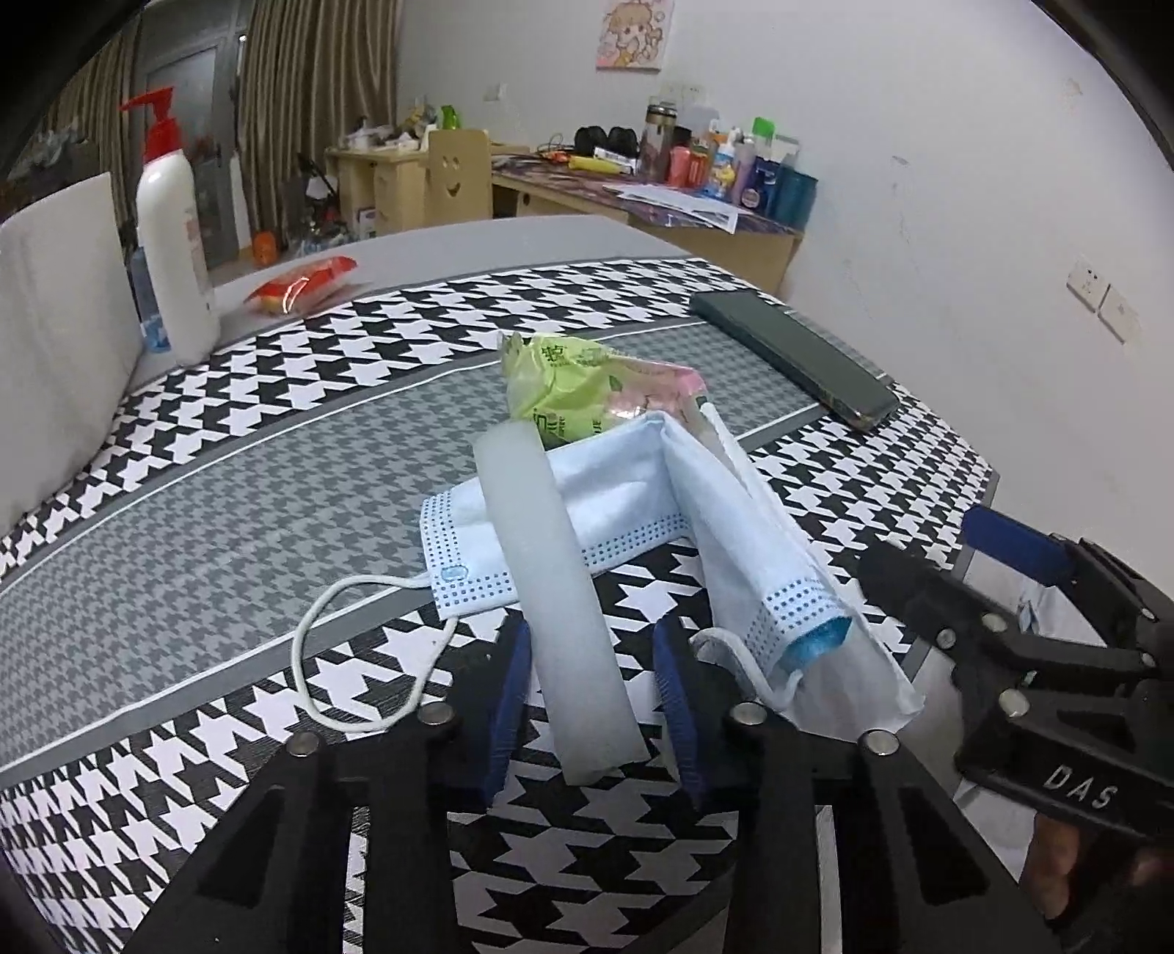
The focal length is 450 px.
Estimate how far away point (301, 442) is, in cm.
16.9
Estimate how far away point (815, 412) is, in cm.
24.5
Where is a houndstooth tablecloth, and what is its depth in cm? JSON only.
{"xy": [220, 455], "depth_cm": 15.6}
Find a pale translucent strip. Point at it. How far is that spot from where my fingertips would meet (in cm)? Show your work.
Where the fingertips would meet: at (589, 629), depth ≈ 13.1 cm
Pale translucent strip: at (549, 558), depth ≈ 12.8 cm
Ahead = object depth - fingertip depth = 12.8 - 13.1 = -0.3 cm
Right of the fingertips ≈ -1.1 cm
Down from the fingertips ≈ -2.1 cm
Distance = √(ahead² + right² + down²) = √((-0.3)² + (-1.1)² + (-2.1)²) = 2.4 cm
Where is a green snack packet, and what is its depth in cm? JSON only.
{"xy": [565, 381], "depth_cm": 15.0}
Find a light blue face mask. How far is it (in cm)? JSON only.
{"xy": [631, 498], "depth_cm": 14.5}
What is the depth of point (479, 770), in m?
0.07
